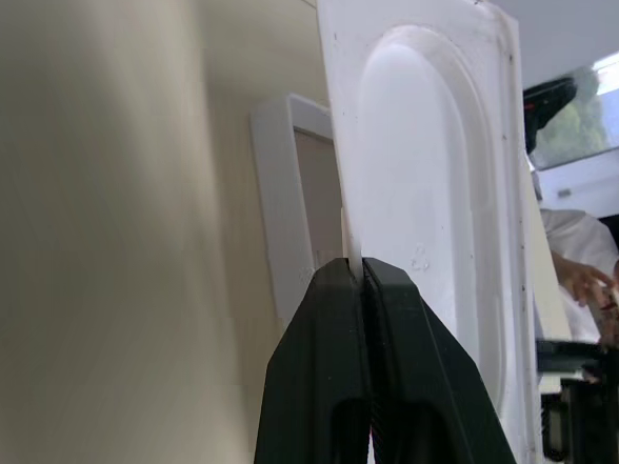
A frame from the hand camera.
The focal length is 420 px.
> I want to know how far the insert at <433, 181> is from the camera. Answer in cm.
Approximately 15.3 cm.
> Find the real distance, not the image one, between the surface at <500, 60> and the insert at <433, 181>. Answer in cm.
About 6.0 cm apart.
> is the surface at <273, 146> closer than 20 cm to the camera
yes
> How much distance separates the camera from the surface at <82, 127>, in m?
It's roughly 0.115 m from the lens.
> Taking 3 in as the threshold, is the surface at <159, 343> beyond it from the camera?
yes
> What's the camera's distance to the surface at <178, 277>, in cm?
About 12.8 cm.
